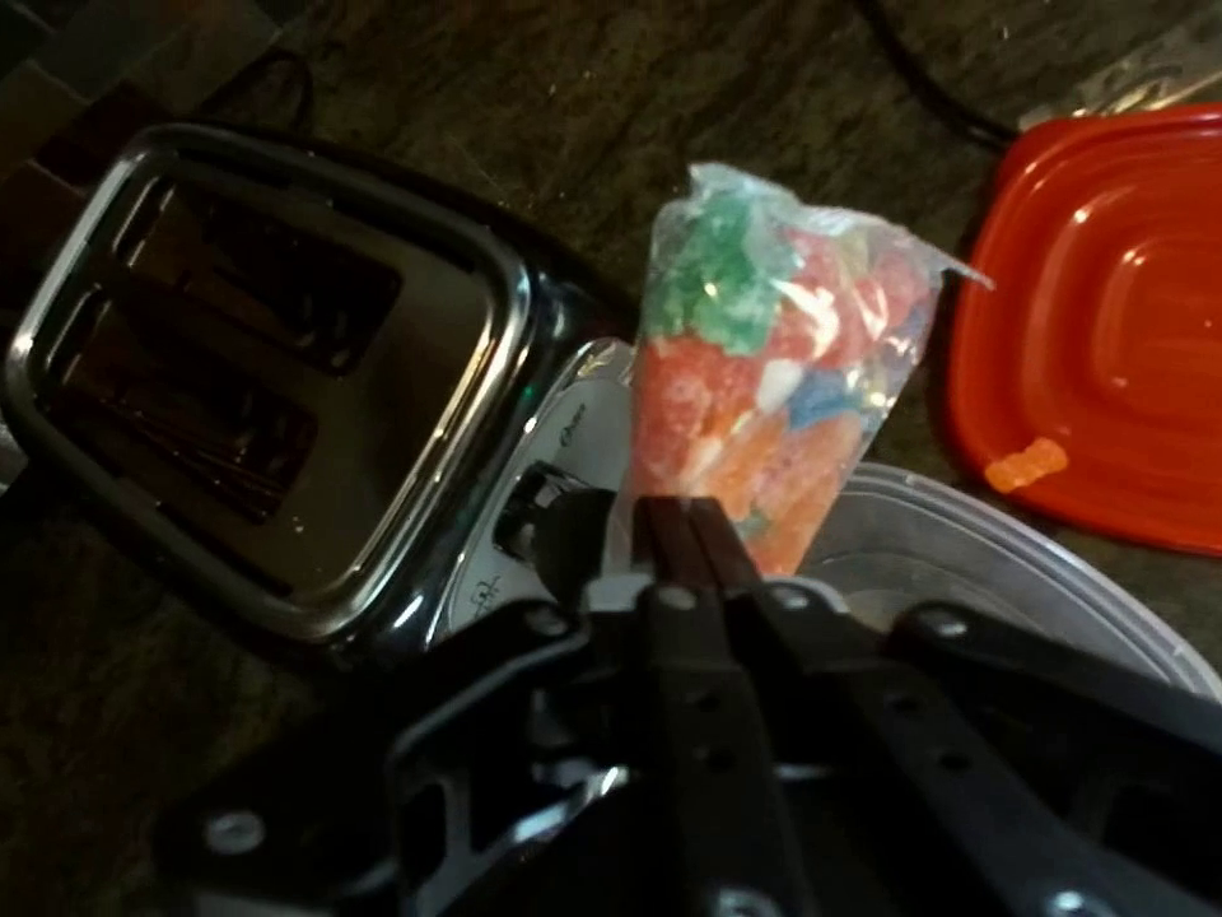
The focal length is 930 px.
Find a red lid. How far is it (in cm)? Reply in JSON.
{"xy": [1133, 345], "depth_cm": 33.3}
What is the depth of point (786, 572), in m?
0.18
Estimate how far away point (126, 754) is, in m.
0.52
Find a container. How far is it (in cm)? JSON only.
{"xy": [918, 545], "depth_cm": 29.7}
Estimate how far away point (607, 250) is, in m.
0.46
